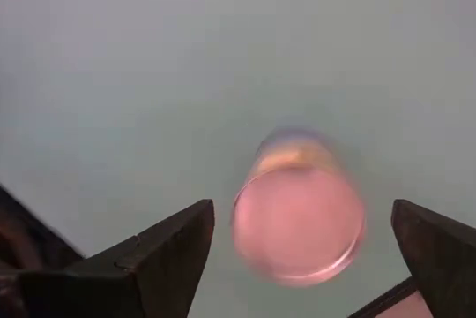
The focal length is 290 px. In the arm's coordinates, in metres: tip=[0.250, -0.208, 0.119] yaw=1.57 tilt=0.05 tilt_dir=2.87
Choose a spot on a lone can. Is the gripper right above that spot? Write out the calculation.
Lone can: at (297, 220)
Going straight down, the gripper lands at: (301, 197)
Gap right in the picture ≈ -0.002 m
Gap up in the picture ≈ -0.011 m
Picture right, in the arm's axes = (cos(yaw), sin(yaw)) = (cos(1.57), sin(1.57)) = (0.001, 1.000)
Picture up, in the arm's axes = (-sin(yaw), cos(yaw)) = (-1.000, 0.001)
Move = gap right × picture right + gap up × picture up = -0.002 × (0.001, 1.000) + (-0.011) × (-1.000, 0.001) = (0.011, -0.002) m
Goal = tip + move = (0.250, -0.208) + (0.011, -0.002) = (0.261, -0.210) m
Distance to move = √(0.011² + (-0.002)²) = 0.011 m
Lined up (within 0.02 m)? 0.011 < 0.02, so yes
